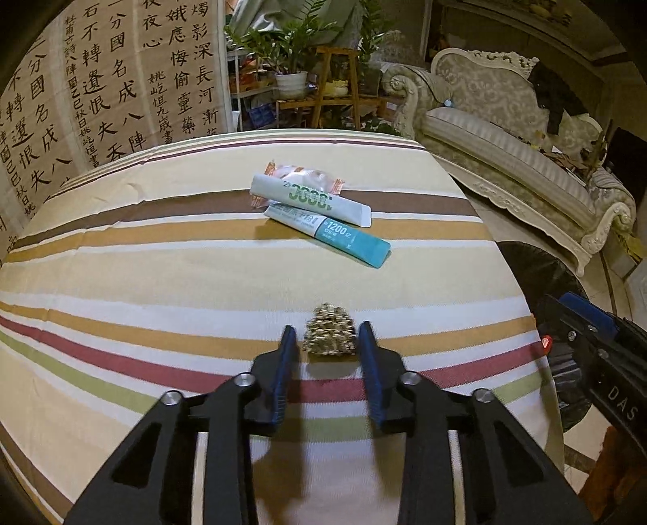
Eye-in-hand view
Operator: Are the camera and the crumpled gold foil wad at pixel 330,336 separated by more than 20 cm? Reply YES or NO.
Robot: NO.
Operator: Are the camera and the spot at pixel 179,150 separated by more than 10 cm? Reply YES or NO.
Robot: YES.
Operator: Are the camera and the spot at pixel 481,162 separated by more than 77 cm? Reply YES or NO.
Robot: YES.
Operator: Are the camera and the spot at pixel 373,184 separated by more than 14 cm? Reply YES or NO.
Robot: YES.
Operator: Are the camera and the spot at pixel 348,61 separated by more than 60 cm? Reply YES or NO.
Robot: YES.
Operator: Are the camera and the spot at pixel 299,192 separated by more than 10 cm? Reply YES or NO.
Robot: YES.
